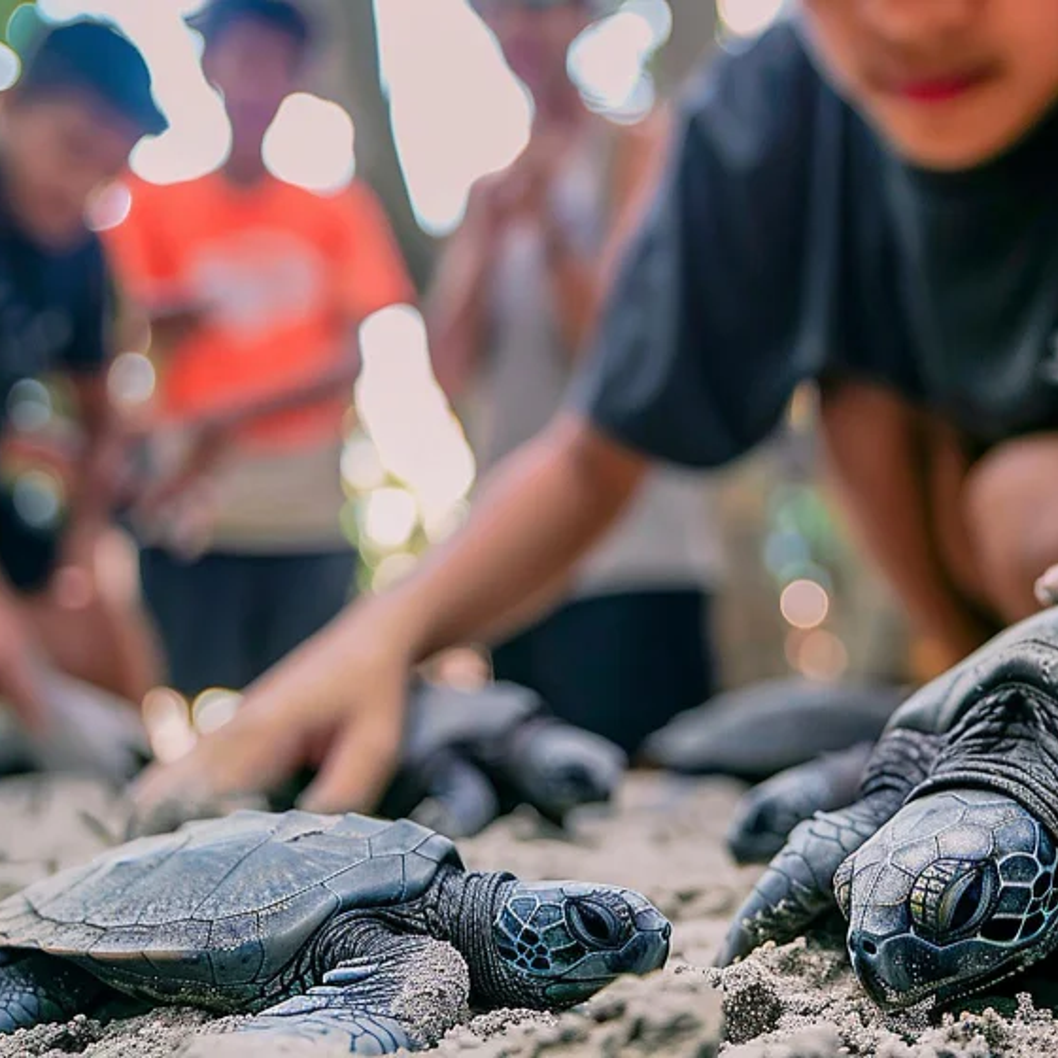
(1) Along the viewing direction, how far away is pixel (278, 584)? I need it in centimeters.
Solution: 241.4 cm
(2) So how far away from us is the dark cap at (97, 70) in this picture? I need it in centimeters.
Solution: 202.6 cm
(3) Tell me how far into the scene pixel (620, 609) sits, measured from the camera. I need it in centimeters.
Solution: 232.6 cm
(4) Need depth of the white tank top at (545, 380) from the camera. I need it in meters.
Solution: 2.310 m
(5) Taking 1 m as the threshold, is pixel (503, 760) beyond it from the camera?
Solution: yes
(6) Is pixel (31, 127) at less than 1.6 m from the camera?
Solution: no
